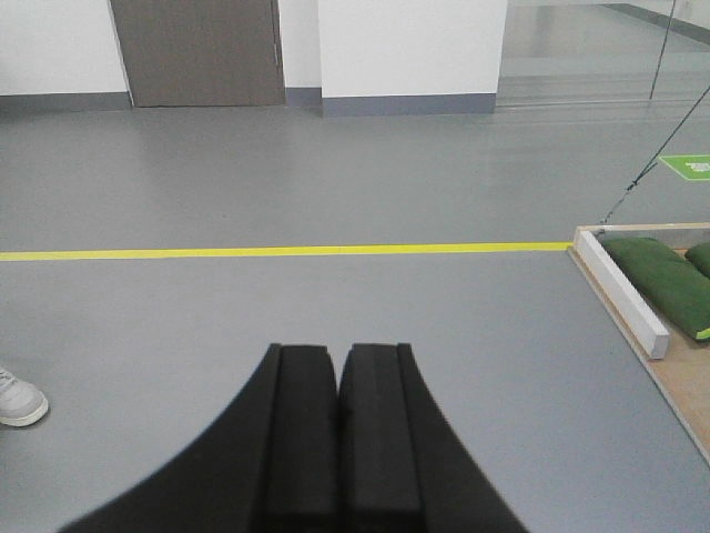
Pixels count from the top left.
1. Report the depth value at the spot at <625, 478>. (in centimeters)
107.4 centimeters, roughly.
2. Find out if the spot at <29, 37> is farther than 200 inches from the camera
no
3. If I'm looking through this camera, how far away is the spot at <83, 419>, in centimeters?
I'd say 125.1 centimeters.
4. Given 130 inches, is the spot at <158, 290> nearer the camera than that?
yes
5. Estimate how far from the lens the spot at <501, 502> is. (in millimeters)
Looks like 91 millimeters.
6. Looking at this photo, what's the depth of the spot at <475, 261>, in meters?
1.748 meters.
